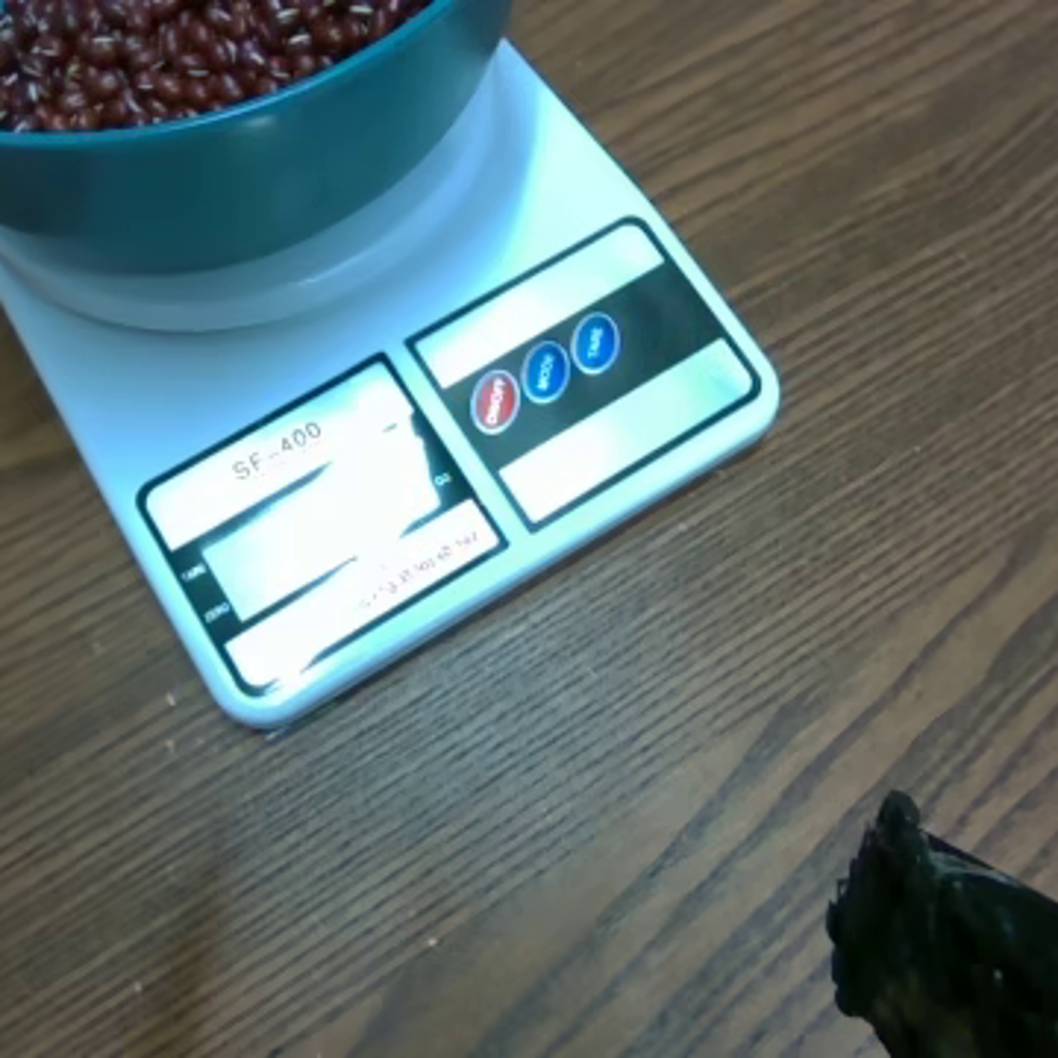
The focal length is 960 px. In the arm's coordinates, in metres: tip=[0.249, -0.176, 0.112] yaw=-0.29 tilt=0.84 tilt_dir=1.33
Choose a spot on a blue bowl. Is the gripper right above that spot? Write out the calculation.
Blue bowl: pixel (201, 192)
Where the gripper would land: (434, 894)
Error right in the picture ~ -0.039 m
Error up in the picture ~ 0.116 m
Picture right, in the arm's axes = (cos(yaw), sin(yaw)) = (cos(-0.29), sin(-0.29)) = (0.958, -0.286)
Picture up, in the arm's axes = (-sin(yaw), cos(yaw)) = (0.286, 0.958)
Move = error right * picture right + error up * picture up = -0.039 * (0.958, -0.286) + 0.116 * (0.286, 0.958) = (-0.004, 0.122) m
New position = tip + move = (0.249, -0.176) + (-0.004, 0.122) = (0.245, -0.054) m
Length of the move = sqrt((-0.004)**2 + 0.122**2) = 0.122 m
Lined up (within 0.02 m)? 0.122 >= 0.02, so no
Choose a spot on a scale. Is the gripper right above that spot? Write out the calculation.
Scale: pixel (377, 412)
Where the gripper would land: (434, 894)
Error right in the picture ~ -0.012 m
Error up in the picture ~ 0.106 m
Picture right, in the arm's axes = (cos(yaw), sin(yaw)) = (cos(-0.29), sin(-0.29)) = (0.958, -0.286)
Picture up, in the arm's axes = (-sin(yaw), cos(yaw)) = (0.286, 0.958)
Move = error right * picture right + error up * picture up = -0.012 * (0.958, -0.286) + 0.106 * (0.286, 0.958) = (0.019, 0.105) m
New position = tip + move = (0.249, -0.176) + (0.019, 0.105) = (0.268, -0.071) m
Length of the move = sqrt(0.019**2 + 0.105**2) = 0.107 m
Lined up (within 0.02 m)? 0.107 >= 0.02, so no
